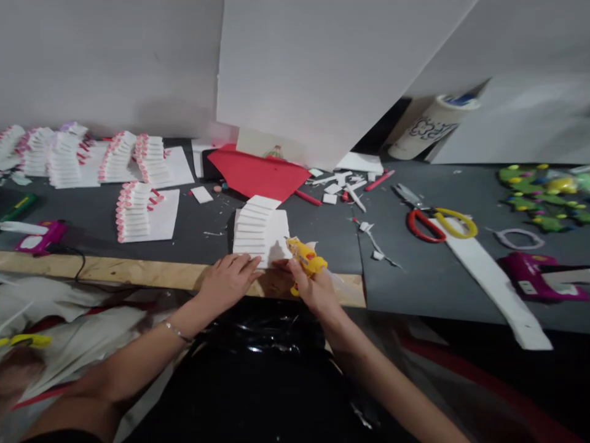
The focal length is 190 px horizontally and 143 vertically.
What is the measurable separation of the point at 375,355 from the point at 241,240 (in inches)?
11.84

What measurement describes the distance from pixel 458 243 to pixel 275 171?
0.453m

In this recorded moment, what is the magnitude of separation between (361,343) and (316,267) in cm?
14.4

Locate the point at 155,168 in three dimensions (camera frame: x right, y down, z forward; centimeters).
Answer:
(-37.2, -19.4, 44.5)

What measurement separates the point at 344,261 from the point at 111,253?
1.655 ft

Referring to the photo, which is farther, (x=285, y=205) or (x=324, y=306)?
(x=285, y=205)

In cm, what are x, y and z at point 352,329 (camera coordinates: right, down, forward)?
(7.7, 20.5, 31.0)

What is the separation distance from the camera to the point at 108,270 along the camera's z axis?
31.1 centimetres

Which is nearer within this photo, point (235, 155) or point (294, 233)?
point (294, 233)

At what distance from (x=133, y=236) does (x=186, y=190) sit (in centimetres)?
20.4

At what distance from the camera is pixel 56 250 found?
0.945 ft

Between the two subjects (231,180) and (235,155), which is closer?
(231,180)

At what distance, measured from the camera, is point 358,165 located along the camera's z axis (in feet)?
2.068

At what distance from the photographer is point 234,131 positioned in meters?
0.602

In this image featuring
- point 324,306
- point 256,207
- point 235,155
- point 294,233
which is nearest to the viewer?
point 324,306

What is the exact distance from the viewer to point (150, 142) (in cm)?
43.3

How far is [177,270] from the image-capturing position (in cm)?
34.6

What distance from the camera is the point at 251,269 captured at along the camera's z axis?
34.7cm

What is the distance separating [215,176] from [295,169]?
0.744ft

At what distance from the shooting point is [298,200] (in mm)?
517

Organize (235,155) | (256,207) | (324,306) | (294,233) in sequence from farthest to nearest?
(235,155), (294,233), (256,207), (324,306)

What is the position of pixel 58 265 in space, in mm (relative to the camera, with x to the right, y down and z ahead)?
(-496, 126, 284)

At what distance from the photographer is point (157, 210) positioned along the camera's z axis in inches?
15.78
